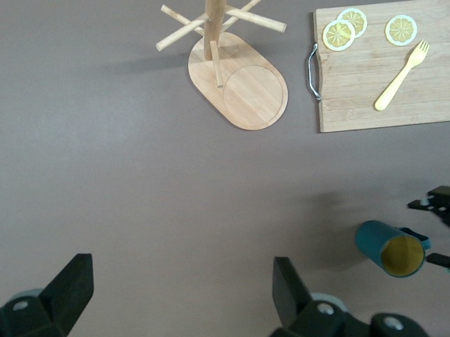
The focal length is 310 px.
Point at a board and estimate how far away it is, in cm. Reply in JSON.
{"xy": [365, 98], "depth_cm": 60.1}
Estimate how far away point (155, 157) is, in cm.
62.4
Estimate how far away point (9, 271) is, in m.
0.64
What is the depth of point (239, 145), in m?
0.62
